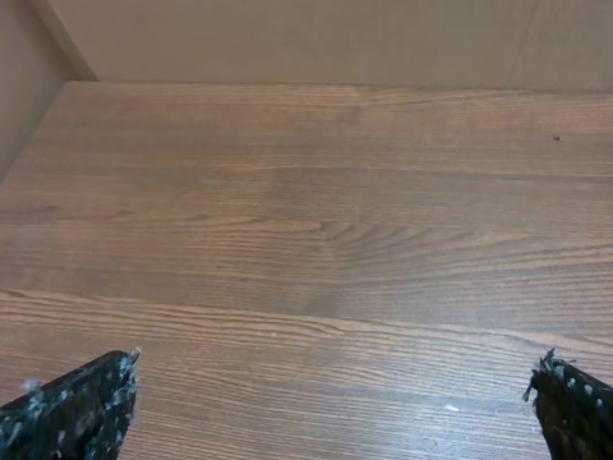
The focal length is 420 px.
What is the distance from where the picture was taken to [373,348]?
0.431 meters

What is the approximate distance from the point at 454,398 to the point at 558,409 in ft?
1.143

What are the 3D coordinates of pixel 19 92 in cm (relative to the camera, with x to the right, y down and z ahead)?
(-44.0, -21.2, 67.2)

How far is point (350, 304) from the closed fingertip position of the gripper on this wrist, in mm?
370

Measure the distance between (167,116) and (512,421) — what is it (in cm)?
61.2

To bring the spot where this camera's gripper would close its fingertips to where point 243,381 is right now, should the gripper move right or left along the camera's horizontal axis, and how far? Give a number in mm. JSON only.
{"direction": "left", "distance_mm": 71}

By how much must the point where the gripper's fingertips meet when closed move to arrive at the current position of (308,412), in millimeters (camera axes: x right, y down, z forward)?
(-5, 145, 312)

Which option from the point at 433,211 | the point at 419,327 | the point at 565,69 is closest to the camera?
the point at 419,327

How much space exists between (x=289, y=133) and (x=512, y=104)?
0.332 metres

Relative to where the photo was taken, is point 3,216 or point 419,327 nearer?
point 419,327

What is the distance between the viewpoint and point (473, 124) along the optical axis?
1.885 feet

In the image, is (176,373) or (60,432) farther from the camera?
(176,373)

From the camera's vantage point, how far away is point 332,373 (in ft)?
1.387

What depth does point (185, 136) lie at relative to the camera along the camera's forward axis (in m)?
0.633

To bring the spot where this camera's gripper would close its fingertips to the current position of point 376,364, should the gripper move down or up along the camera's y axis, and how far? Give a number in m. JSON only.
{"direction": "down", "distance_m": 0.104}

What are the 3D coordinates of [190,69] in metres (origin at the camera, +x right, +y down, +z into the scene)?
(-0.184, -0.258, 0.682)

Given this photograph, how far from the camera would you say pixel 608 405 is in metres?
0.068

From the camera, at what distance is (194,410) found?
42.4 cm

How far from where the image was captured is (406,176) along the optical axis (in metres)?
0.541

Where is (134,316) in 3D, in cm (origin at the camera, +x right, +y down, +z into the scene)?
(-19.4, 9.8, 48.8)

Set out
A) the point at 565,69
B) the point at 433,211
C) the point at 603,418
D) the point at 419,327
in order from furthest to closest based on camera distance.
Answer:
1. the point at 565,69
2. the point at 433,211
3. the point at 419,327
4. the point at 603,418

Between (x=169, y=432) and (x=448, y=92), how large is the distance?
0.572m

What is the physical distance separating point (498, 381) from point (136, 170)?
21.08 inches

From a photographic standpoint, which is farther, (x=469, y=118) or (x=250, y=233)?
(x=469, y=118)

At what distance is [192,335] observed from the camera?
1.528 ft

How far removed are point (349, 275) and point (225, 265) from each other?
0.150 meters

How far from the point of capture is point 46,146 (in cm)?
65.9
